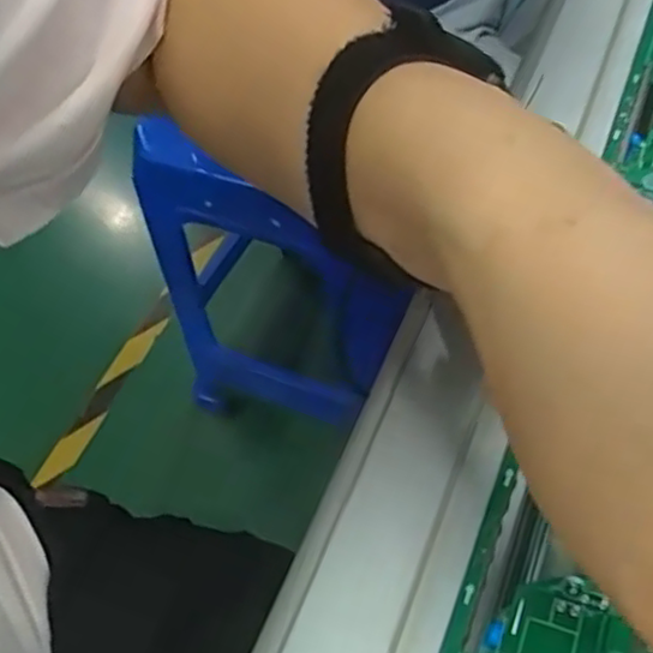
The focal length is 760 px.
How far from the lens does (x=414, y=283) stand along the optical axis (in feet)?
0.670

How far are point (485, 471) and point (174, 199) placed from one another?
2.077 feet

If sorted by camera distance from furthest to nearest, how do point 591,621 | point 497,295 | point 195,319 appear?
point 195,319
point 591,621
point 497,295

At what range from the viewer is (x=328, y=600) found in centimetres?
21.2

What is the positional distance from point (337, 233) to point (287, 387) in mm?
775

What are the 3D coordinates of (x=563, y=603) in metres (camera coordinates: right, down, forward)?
(0.068, 0.080, 0.210)

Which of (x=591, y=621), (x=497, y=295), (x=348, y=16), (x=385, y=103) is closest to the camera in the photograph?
(x=497, y=295)

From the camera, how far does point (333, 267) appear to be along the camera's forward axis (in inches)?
29.67

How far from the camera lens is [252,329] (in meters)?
1.505

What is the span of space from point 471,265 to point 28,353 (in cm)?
82.3

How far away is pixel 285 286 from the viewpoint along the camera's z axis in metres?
1.383

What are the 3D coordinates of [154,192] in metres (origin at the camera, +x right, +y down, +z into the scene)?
(-0.179, -0.140, 0.823)

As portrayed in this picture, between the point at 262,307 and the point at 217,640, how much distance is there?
108.5 cm

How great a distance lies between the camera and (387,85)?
0.180 m

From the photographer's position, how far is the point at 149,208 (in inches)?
33.72

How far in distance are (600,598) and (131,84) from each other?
0.251 meters

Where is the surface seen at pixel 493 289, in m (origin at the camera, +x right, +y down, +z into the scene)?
(0.031, -0.007, 0.137)

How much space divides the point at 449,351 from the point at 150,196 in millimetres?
638

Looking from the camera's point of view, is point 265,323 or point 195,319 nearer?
point 195,319

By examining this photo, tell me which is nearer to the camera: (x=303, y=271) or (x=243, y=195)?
(x=243, y=195)

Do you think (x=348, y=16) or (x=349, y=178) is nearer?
(x=349, y=178)

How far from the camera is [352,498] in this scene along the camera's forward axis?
229 millimetres

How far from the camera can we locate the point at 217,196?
0.767 meters
